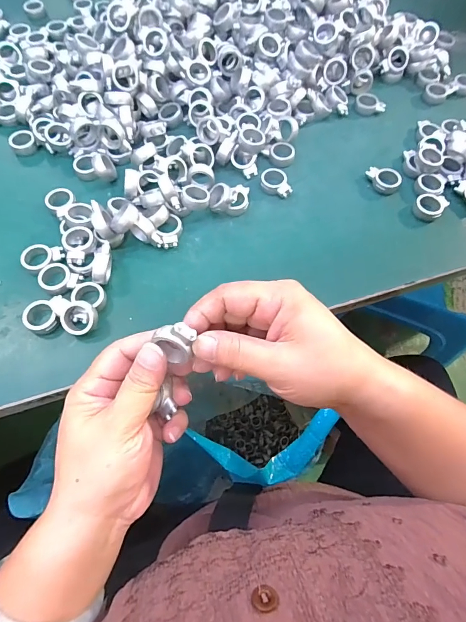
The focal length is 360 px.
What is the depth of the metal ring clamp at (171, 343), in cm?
21.5
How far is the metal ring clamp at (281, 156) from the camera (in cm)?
36.6
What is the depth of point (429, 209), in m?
0.34
